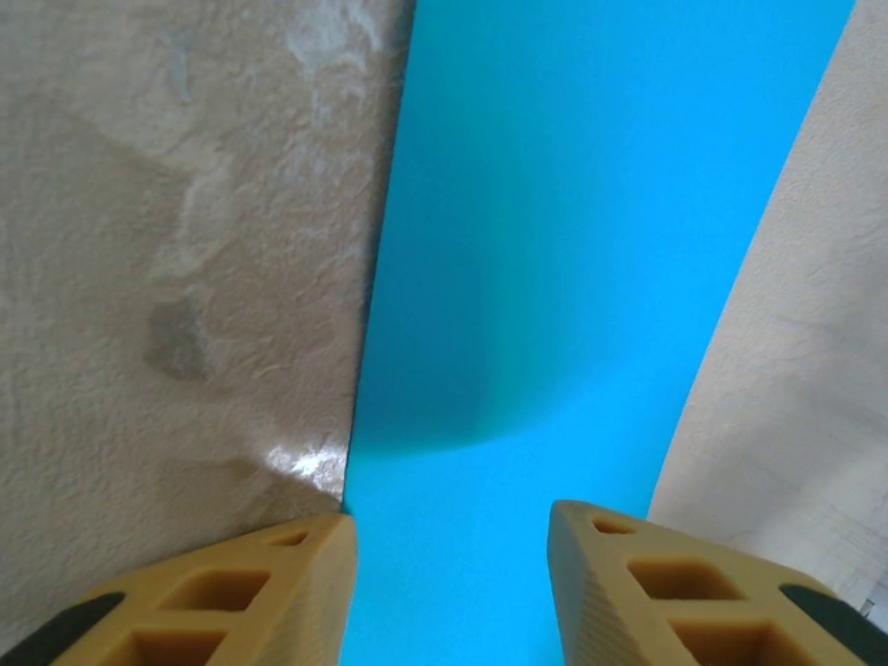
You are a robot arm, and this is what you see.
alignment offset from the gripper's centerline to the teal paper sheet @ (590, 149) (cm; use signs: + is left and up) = [-2.4, +5.9]
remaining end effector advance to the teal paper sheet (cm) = 2.5
